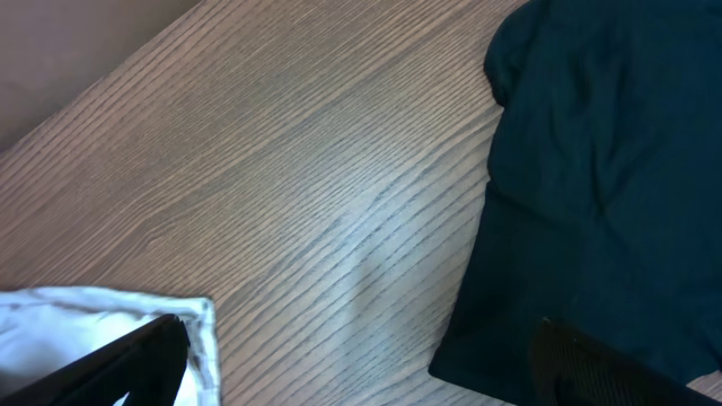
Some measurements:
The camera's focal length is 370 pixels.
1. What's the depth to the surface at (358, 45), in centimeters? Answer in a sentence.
The camera is separated from the surface at (358, 45) by 32.3 centimeters.
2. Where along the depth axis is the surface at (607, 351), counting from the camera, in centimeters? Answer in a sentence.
The range from the camera to the surface at (607, 351) is 7.1 centimeters.
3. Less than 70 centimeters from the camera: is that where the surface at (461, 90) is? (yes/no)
Yes.
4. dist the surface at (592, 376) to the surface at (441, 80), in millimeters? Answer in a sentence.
A string stretched from the surface at (592, 376) to the surface at (441, 80) would measure 274 millimeters.
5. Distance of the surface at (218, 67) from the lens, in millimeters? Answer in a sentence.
Seen from the camera, the surface at (218, 67) lies at a depth of 342 millimeters.
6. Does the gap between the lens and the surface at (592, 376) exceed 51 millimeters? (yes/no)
Yes.
